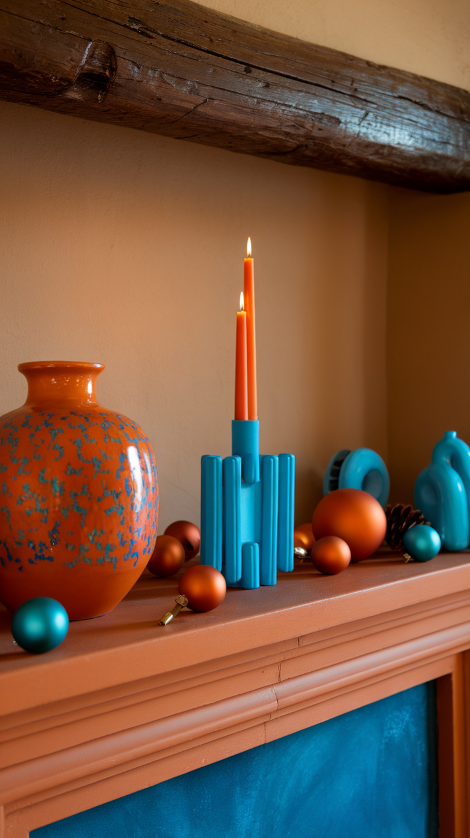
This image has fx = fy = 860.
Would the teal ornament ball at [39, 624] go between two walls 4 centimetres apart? No.
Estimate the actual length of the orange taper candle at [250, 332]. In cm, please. I'd say 20.7 centimetres.
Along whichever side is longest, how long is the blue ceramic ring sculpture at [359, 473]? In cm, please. Estimated 9.3 centimetres.
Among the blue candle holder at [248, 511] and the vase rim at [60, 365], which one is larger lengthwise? It's the blue candle holder.
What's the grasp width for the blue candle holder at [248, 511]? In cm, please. It measures about 10.6 centimetres.
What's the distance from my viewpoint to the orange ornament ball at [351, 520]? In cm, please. The camera is 104.7 centimetres from the orange ornament ball at [351, 520].
